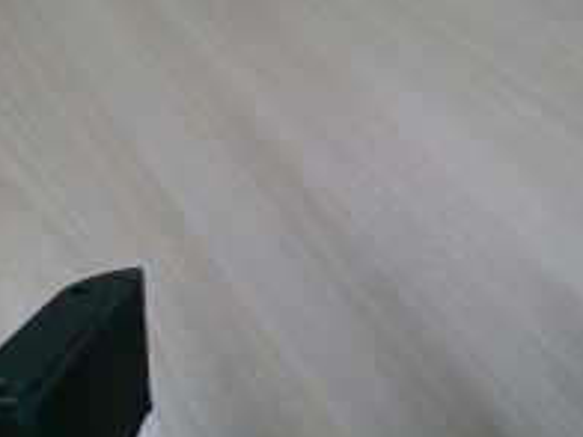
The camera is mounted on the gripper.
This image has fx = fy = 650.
Tell me the distance from the viewpoint to pixel (x=322, y=331).
A: 527 mm
B: 135 mm
C: 267 mm
Answer:
B
Given pixel (x=40, y=90) and pixel (x=322, y=242), return the one farther from the camera.
A: pixel (x=40, y=90)
B: pixel (x=322, y=242)
Answer:
A
In this picture, how far from the camera is pixel (x=176, y=141)?
A: 564 mm
B: 255 mm
C: 379 mm
D: 172 mm
Answer:
D
